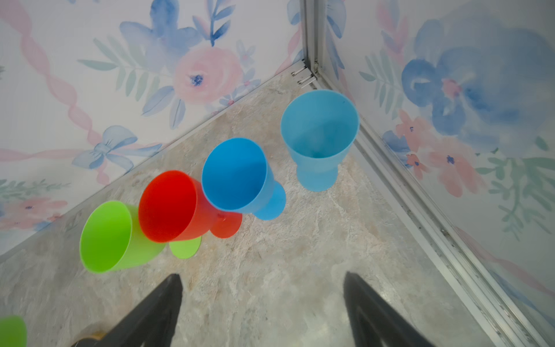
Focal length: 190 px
How far into the scene is the spot at (222,326), counting from the camera? Report lengths in centimeters.
Answer:
Its depth is about 33.7 cm.
Is distance camera to the spot at (421,300) smaller than 10 cm? (Y/N)
Answer:
N
Tell me how far into the scene the spot at (327,72) sits, measured from the camera. Report lengths in centimeters.
Answer:
46.0 cm, roughly.
Looking at this photo, what's the depth of the spot at (51,177)? Report lengths in centimeters.
Answer:
Its depth is about 42.6 cm.
